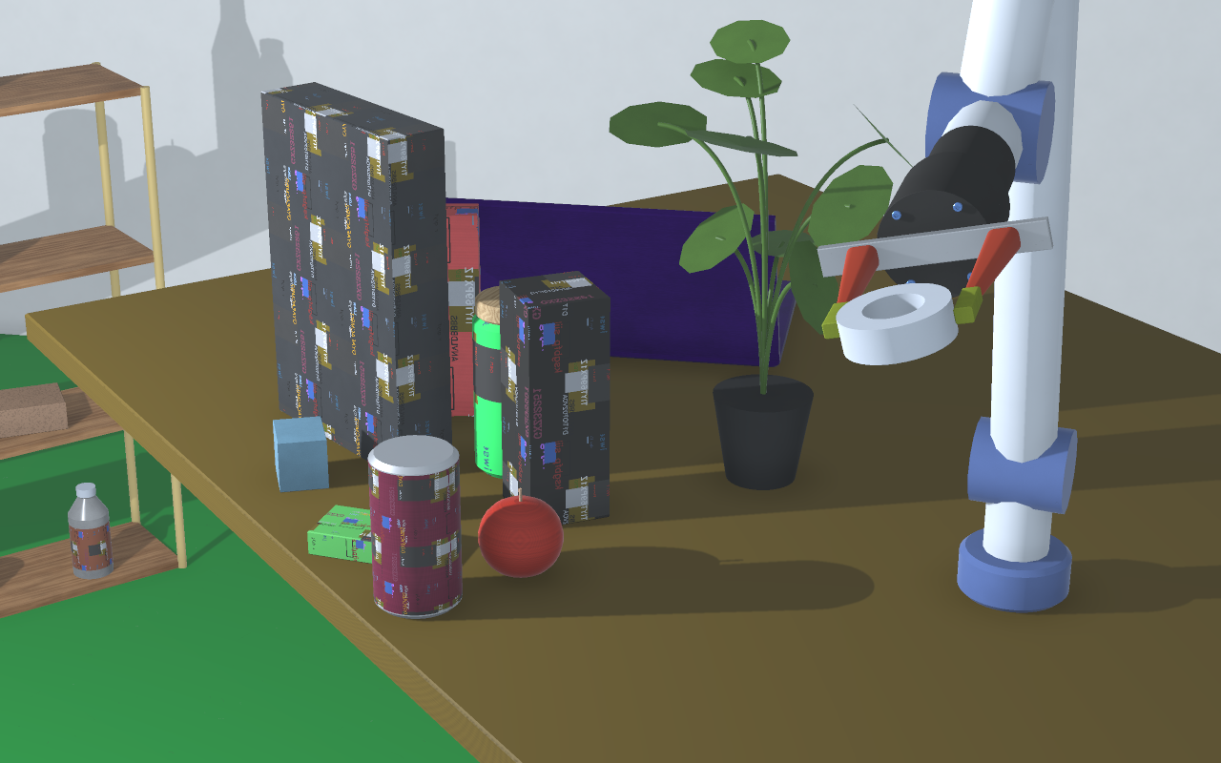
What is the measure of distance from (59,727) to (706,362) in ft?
4.506

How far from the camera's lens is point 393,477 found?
5.031 feet

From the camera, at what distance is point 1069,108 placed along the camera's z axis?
140.3cm

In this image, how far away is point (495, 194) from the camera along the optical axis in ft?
13.598

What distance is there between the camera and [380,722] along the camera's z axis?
3017 millimetres

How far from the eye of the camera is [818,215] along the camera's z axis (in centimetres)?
168.0

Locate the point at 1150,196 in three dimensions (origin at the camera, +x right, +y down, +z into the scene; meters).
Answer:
(0.990, -0.338, 3.937)

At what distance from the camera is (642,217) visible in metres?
1.903

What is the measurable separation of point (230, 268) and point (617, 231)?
249.5 cm

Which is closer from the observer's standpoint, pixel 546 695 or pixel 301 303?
pixel 546 695

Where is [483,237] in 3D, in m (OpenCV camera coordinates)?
(-0.116, -0.132, 1.957)

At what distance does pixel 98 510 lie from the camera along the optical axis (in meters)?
3.366

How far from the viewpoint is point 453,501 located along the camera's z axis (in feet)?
5.111

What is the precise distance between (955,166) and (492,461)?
697 millimetres

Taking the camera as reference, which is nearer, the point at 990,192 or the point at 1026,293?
the point at 990,192

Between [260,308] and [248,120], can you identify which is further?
[248,120]

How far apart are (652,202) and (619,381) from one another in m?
0.566
